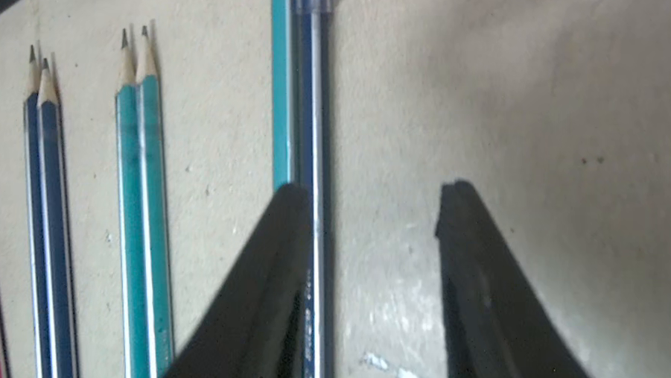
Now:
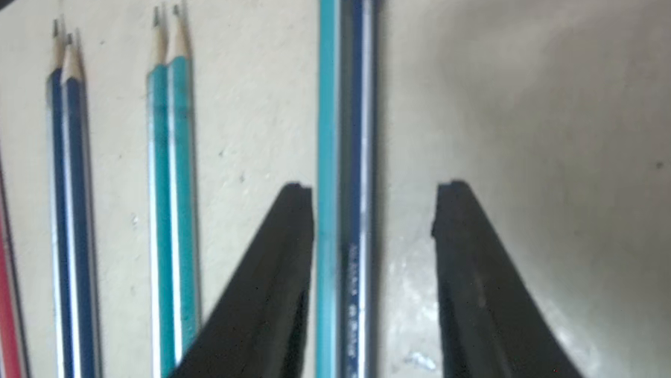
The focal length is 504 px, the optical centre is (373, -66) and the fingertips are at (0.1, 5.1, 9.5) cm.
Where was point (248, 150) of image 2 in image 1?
[212, 164]
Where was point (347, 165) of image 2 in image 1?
[301, 175]
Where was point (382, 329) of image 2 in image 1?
[338, 332]
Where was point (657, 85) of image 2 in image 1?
[580, 84]
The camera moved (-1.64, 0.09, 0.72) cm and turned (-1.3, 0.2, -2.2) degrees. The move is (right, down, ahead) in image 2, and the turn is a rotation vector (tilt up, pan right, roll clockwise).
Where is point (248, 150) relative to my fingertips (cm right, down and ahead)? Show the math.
In image 1: (212, 164)
Lens distortion: small
Without the rotation = (212, 164) rotated by (1.3, -0.2, 2.2) degrees = (203, 144)
Shift in x = 203 − 248 = -45 px
Pixels from centre = 203 − 373 = -170 px
Depth = (focal length × move right − pixels from centre × move ahead) ÷ shift = (504 × (-1.64) − (-170) × 0.72) ÷ (-45) = (-826.56 − (-122.4)) ÷ (-45) = -704.16 ÷ (-45) = 15.6 cm
Right of the camera ≈ -3.9 cm
Down from the camera ≈ 6.3 cm
Offset = (right, down, depth) − fingertips = (-3.9, 6.3, 15.6) − (0.1, 5.1, 9.5) = (-4.0, 1.2, 6.1) cm
Would the fingertips close on that exact spot? no
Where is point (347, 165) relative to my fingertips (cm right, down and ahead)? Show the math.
In image 1: (301, 175)
Lens distortion: small
Without the rotation = (301, 175) rotated by (1.3, -0.2, 2.2) degrees = (291, 158)
Shift in x = 291 − 347 = -56 px
Pixels from centre = 291 − 373 = -82 px
Depth = (focal length × move right − pixels from centre × move ahead) ÷ shift = (504 × (-1.64) − (-82) × 0.72) ÷ (-56) = (-826.56 − (-59.04)) ÷ (-56) = -767.52 ÷ (-56) = 13.7 cm
Right of the camera ≈ -0.7 cm
Down from the camera ≈ 5.9 cm
Offset = (right, down, depth) − fingertips = (-0.7, 5.9, 13.7) − (0.1, 5.1, 9.5) = (-0.8, 0.8, 4.2) cm
Would the fingertips close on that exact spot? no
